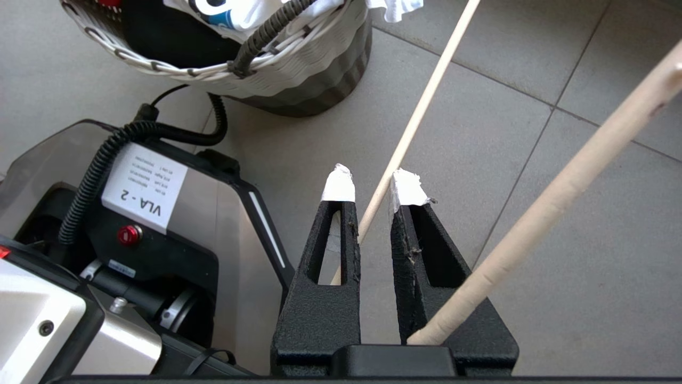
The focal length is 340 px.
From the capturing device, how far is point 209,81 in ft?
1.161

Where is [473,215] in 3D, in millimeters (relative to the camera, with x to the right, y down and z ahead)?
(253, 45, 664)

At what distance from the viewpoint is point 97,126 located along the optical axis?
0.464 metres

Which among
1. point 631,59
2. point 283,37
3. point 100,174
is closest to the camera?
point 283,37

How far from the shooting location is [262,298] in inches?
18.05

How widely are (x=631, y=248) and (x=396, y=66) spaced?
55.8 cm

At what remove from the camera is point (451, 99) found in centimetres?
66.0

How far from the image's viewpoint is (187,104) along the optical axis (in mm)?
714

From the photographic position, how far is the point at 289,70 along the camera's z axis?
0.373 m

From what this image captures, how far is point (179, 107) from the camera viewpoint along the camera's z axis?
0.716m

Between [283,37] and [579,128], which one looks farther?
[579,128]

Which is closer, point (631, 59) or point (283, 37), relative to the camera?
point (283, 37)

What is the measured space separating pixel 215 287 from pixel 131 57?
294 millimetres

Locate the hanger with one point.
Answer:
[560, 181]

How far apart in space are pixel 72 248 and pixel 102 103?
391mm

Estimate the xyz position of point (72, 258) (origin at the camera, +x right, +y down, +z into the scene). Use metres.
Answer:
(-0.389, 0.096, 0.492)

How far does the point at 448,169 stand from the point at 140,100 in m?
0.650

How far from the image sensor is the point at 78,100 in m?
0.741
